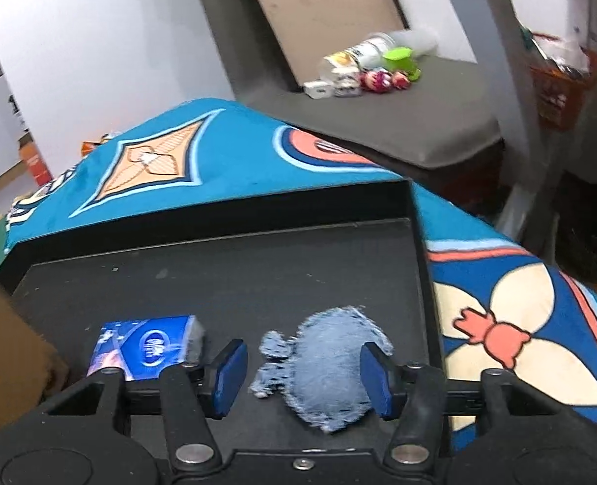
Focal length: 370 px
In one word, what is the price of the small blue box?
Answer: Unknown
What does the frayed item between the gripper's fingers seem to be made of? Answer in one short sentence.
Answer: It seems to be made of a denim-like fabric.
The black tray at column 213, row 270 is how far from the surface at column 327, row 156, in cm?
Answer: Approx. 14.7 centimeters
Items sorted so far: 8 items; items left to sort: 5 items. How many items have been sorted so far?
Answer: 8 items
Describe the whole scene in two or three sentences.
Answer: A gripper reaches over a black tray holding a small blue box and a ragged light blue item. The tray rests on a brightly patterned cloth in blue, orange and cream. Behind it is a grey seat with several small objects on it, including something bright green.
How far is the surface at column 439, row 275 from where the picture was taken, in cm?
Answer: Approx. 20.2 centimeters
